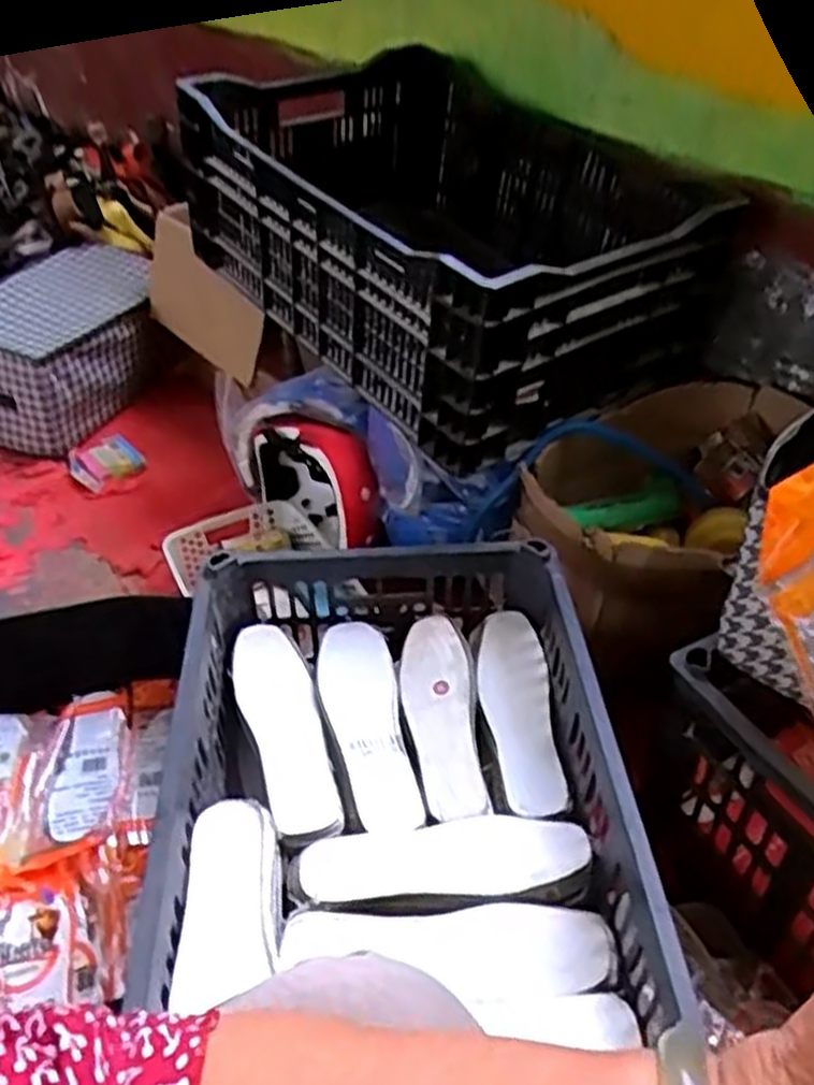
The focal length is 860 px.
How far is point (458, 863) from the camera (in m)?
0.672
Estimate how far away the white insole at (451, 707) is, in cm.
79.7
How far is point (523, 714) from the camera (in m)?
0.792
